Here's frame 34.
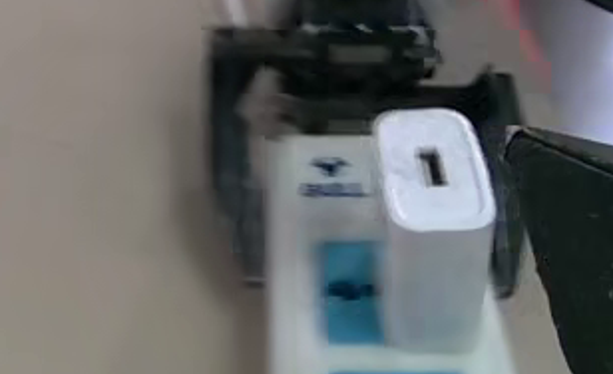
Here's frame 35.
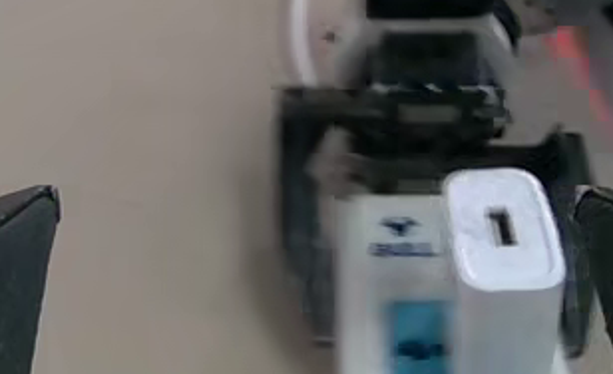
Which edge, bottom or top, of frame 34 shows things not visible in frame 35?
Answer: bottom
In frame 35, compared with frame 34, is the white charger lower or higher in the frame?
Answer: lower
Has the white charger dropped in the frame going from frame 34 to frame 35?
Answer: yes
